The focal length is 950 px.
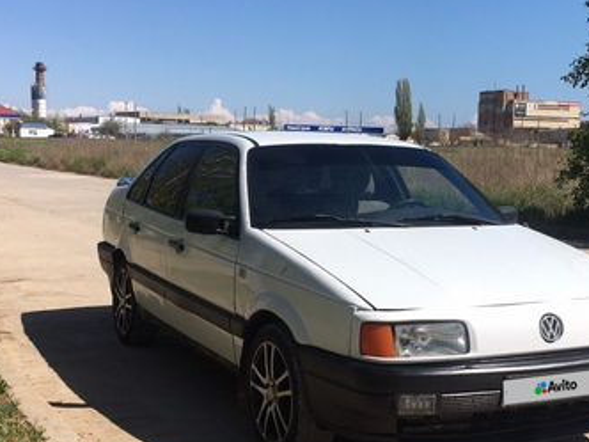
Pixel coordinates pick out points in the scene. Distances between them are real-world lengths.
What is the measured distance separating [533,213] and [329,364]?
1402cm

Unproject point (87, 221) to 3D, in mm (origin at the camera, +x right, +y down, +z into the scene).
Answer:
(-3699, 10, 17445)

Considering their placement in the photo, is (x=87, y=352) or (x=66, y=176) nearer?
(x=87, y=352)

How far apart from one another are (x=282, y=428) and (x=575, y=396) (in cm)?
138

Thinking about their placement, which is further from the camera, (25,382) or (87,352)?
(87,352)

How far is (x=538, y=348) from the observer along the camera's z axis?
13.2 feet

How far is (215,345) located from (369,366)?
1579mm

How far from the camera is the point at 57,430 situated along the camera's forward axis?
4.78m

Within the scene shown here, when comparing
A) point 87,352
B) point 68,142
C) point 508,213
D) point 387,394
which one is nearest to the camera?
point 387,394

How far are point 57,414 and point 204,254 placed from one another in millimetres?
1230

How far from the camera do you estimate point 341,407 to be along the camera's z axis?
4031 millimetres

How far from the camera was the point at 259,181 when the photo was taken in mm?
5356

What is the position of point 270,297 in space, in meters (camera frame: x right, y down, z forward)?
(-0.11, 0.37, 4.58)

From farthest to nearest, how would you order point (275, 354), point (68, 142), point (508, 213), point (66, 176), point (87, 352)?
point (68, 142)
point (66, 176)
point (87, 352)
point (508, 213)
point (275, 354)

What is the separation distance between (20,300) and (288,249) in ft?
17.8

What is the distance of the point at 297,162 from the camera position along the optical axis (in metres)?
5.52

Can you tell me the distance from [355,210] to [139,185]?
7.75ft

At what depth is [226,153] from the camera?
5.83m

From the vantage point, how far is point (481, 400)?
389 centimetres

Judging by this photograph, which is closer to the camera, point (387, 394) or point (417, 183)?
point (387, 394)

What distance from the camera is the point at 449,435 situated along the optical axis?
13.2 feet

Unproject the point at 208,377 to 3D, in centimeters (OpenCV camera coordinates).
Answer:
(-57, 104, 637)

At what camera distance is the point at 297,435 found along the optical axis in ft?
14.4
